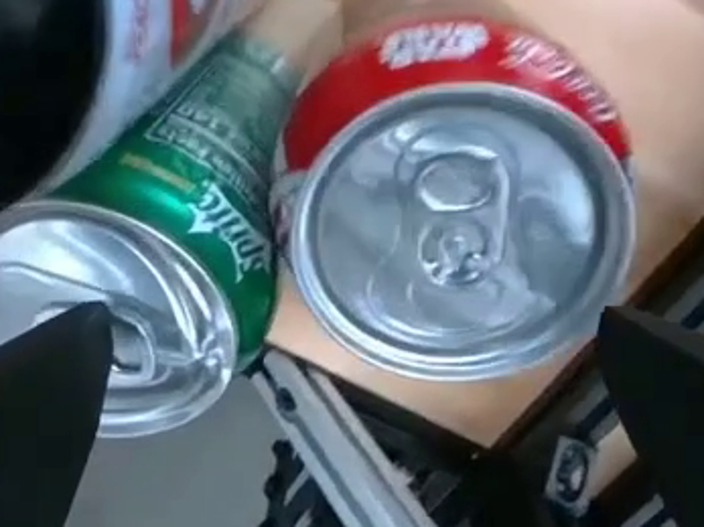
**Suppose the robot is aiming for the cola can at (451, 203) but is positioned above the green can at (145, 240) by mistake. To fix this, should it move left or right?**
Right

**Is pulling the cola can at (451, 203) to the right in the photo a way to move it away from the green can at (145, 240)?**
Yes

